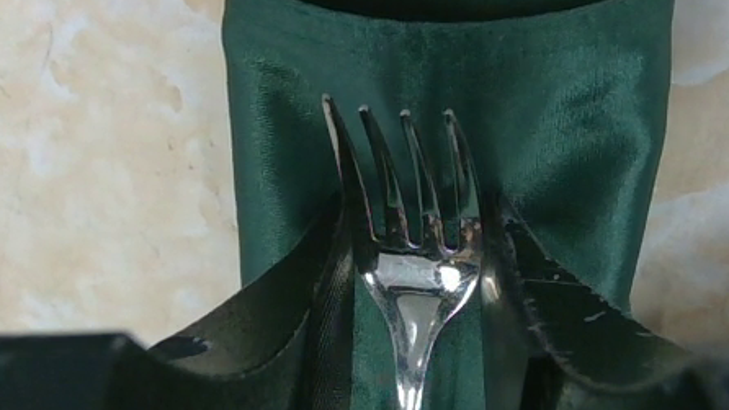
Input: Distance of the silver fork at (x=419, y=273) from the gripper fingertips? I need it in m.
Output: 0.013 m
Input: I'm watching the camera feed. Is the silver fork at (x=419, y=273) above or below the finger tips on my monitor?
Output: below
